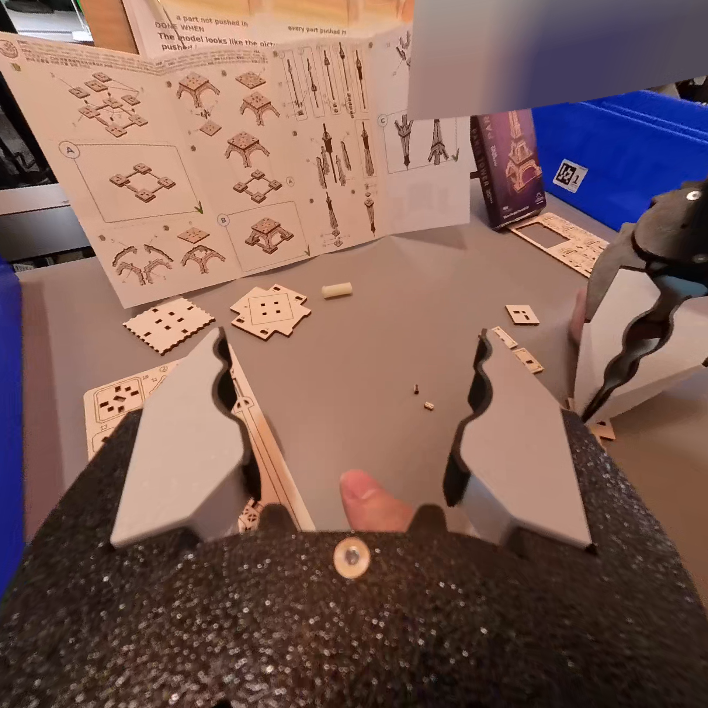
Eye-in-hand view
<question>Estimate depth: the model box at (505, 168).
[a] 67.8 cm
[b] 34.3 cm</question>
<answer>b</answer>
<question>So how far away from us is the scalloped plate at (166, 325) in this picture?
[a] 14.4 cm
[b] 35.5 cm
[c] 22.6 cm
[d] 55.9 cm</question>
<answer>c</answer>
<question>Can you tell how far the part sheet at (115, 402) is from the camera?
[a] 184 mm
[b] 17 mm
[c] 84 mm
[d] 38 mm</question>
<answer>a</answer>
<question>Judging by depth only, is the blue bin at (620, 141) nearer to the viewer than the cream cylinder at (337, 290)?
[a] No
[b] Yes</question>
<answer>a</answer>
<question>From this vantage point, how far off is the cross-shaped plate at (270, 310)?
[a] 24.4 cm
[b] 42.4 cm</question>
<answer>a</answer>
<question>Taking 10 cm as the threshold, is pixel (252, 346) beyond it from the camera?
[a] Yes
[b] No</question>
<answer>a</answer>
